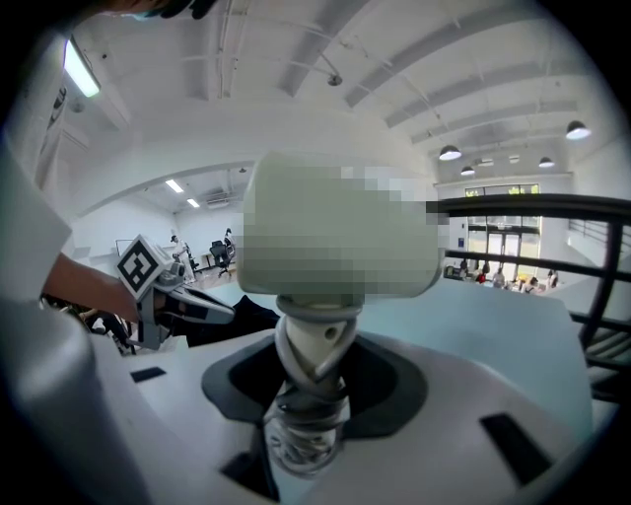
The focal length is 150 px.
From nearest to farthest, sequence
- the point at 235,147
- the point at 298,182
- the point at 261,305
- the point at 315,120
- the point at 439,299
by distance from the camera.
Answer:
the point at 298,182
the point at 439,299
the point at 261,305
the point at 235,147
the point at 315,120

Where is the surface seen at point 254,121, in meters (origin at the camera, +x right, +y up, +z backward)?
(-1.039, 2.227, -1.891)

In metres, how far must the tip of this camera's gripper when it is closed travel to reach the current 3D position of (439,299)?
0.42

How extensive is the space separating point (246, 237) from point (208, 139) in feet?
9.23

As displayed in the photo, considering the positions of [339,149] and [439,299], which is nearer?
[439,299]

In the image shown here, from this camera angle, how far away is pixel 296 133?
2262 mm

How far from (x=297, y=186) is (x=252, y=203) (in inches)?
0.86

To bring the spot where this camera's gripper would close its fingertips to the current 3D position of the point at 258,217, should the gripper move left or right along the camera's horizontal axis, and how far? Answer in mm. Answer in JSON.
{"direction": "left", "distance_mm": 19}

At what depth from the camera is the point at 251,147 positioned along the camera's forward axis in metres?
1.93

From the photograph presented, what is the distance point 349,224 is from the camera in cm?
6.5

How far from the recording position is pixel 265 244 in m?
0.06

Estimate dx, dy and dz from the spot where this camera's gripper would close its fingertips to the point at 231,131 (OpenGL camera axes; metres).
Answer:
(-1.337, 1.983, -1.637)

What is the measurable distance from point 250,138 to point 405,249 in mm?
2830

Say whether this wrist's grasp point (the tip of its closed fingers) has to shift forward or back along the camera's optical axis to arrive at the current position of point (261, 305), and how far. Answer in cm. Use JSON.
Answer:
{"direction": "forward", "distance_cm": 41.1}

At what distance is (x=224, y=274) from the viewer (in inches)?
178.83

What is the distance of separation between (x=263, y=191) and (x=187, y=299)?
216mm

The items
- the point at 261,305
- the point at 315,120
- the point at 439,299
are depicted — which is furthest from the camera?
the point at 315,120

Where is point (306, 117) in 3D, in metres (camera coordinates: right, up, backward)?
(-0.213, 2.710, -2.327)

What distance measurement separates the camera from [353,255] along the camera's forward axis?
6.6cm

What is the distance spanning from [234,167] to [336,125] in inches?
95.18

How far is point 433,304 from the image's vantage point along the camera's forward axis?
326 mm

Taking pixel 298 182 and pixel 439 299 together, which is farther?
pixel 439 299

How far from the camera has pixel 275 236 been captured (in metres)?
0.06

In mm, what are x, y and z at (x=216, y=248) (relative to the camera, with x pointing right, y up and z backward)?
(-3155, 206, -4152)

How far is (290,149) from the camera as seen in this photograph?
87.98 inches

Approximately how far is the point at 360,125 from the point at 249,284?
181.82 inches

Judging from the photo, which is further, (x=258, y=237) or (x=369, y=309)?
(x=369, y=309)
